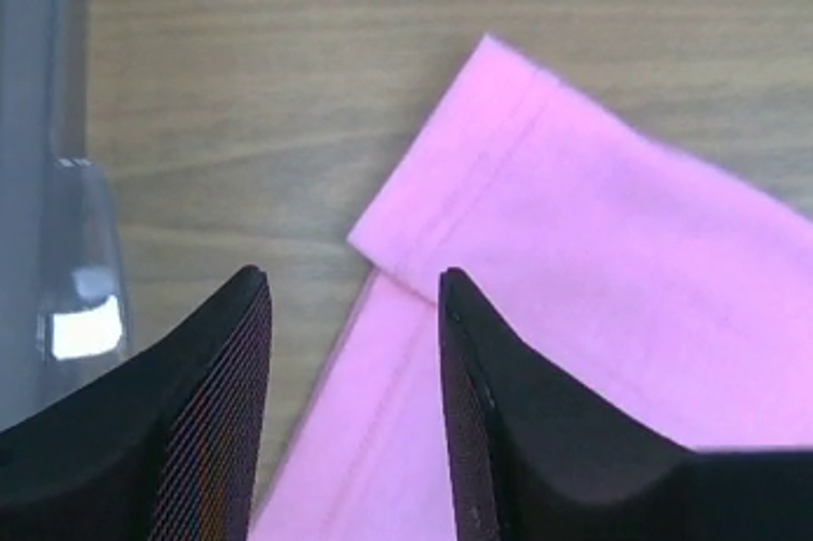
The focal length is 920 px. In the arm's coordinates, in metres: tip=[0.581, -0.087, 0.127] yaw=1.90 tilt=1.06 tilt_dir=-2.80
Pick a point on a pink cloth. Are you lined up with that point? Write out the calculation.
Pink cloth: pixel (739, 329)
Spot straight below the gripper: (375, 300)
Offset right in the image ≈ 0.099 m
Offset up in the image ≈ -0.008 m
Image right, in the arm's axes = (cos(yaw), sin(yaw)) = (cos(1.90), sin(1.90)) = (-0.323, 0.946)
Image up, in the arm's axes = (-sin(yaw), cos(yaw)) = (-0.946, -0.323)
Move = offset right · image right + offset up · image up = 0.099 · (-0.323, 0.946) + (-0.008) · (-0.946, -0.323) = (-0.024, 0.096) m
Target = tip + move = (0.581, -0.087) + (-0.024, 0.096) = (0.557, 0.009) m
Distance to move = √((-0.024)² + 0.096²) = 0.099 m
Lined up (within 0.02 m)? 0.099 ≥ 0.02, so no
